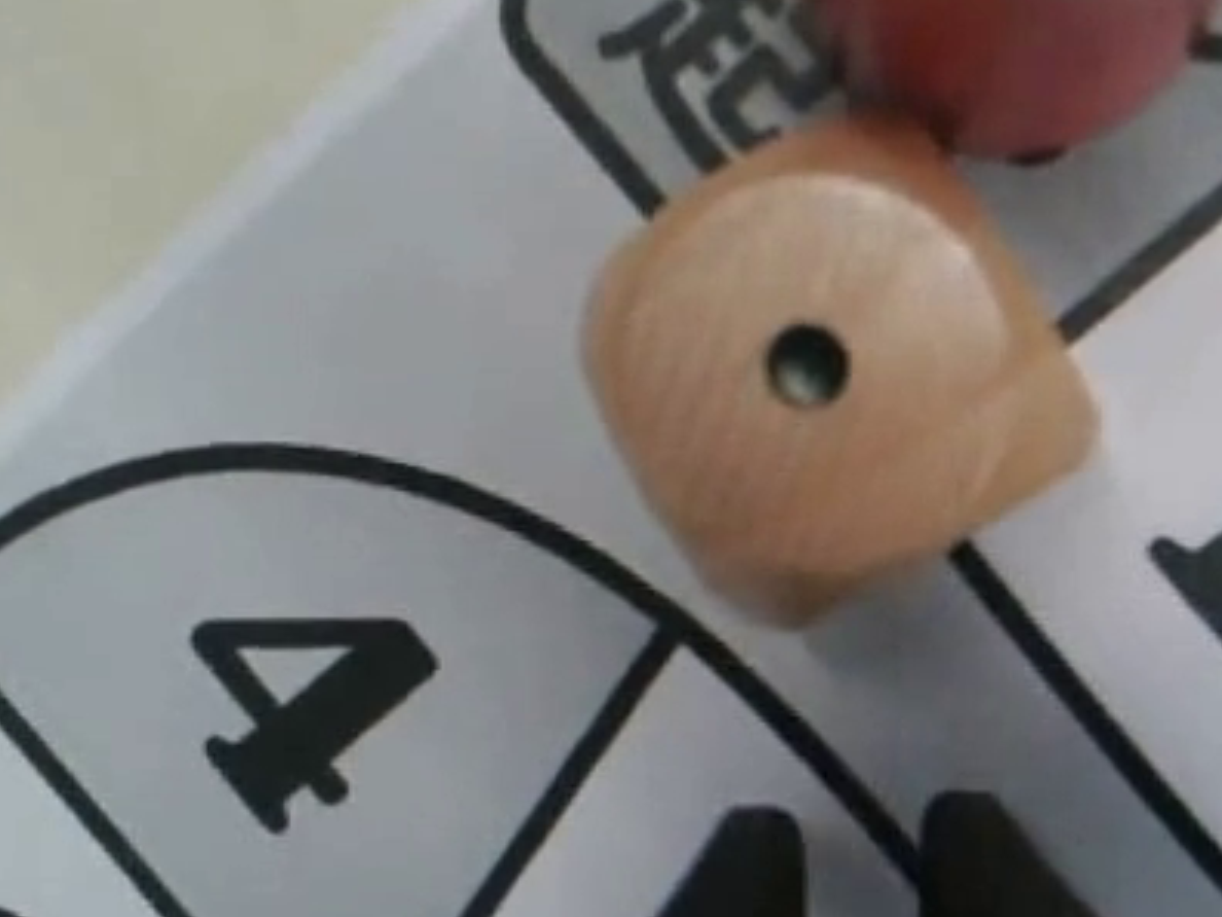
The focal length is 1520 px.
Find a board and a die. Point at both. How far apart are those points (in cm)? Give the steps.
Board: at (285, 720), depth ≈ 13.8 cm
Die: at (834, 375), depth ≈ 10.0 cm
Gap in the image plane ≈ 5.6 cm
Depth gap = 13.8 − 10.0 = 3.8 cm
Straight-line distance = √(gap in the image plane² + depth gap²) = √(5.6² + 3.8²) = 6.8 cm
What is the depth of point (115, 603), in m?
0.139
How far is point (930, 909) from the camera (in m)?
0.108
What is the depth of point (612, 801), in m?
0.135
